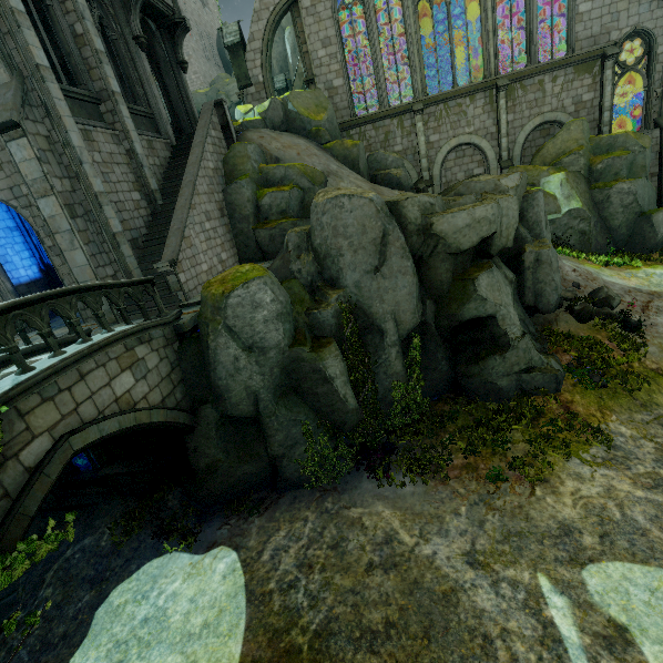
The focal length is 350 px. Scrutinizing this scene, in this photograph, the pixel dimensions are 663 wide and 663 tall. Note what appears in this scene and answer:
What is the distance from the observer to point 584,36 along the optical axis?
20.3 meters

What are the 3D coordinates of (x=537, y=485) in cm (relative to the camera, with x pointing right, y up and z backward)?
(553, -413, -951)

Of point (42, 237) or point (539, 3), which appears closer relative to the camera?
point (42, 237)

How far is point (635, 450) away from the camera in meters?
9.91

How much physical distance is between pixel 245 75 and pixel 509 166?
17.6m

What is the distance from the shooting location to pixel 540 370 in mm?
11918

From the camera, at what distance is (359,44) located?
36.0 meters

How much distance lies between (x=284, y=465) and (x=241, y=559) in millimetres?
2651

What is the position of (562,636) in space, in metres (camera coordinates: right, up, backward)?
(4.27, -5.65, -6.51)

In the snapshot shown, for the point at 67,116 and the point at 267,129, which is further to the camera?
the point at 267,129

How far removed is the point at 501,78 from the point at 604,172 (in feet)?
26.5

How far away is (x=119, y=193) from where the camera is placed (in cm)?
1293

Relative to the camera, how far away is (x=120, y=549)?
10.7 metres

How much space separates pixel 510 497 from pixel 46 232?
16.7 m

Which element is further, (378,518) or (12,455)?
(378,518)

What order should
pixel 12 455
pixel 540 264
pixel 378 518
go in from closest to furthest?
pixel 12 455 → pixel 378 518 → pixel 540 264

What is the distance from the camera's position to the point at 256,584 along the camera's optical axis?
28.4 feet

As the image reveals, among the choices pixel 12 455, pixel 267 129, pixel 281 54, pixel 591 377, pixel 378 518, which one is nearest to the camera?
pixel 12 455

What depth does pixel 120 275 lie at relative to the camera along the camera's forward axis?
1210 centimetres

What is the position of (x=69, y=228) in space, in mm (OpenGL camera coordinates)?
(-7975, 3118, -10818)

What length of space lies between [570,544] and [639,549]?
1276mm

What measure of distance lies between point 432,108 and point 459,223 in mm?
15135

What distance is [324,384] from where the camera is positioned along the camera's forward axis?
416 inches
